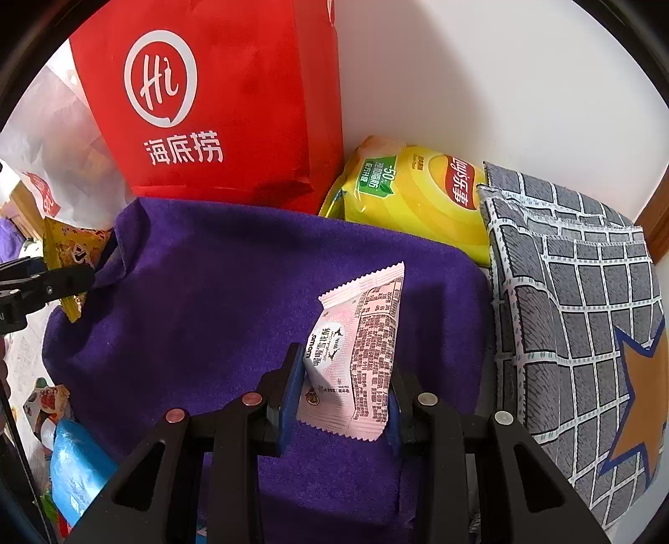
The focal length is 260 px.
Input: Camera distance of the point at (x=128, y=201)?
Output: 22.7 centimetres.
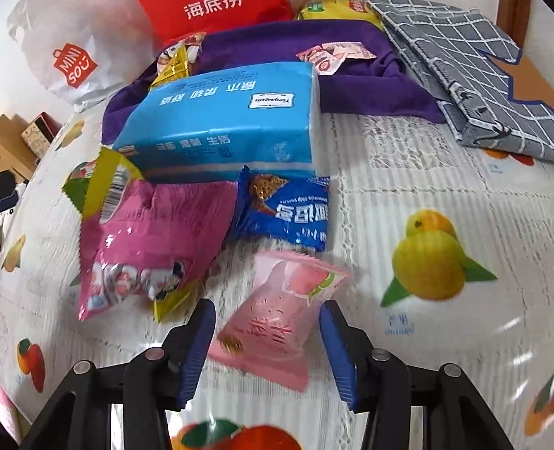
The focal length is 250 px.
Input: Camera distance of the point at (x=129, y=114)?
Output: 23.5 centimetres.
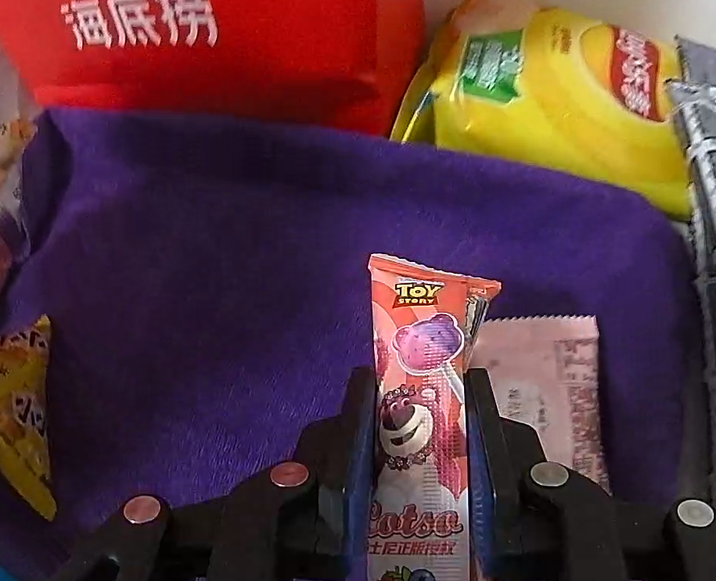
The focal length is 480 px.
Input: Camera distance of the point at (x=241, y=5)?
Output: 15.2 centimetres.
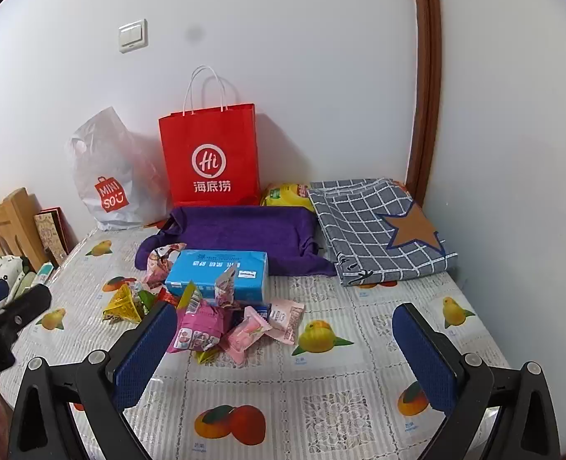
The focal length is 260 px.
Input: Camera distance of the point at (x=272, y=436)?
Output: 21.5 centimetres.
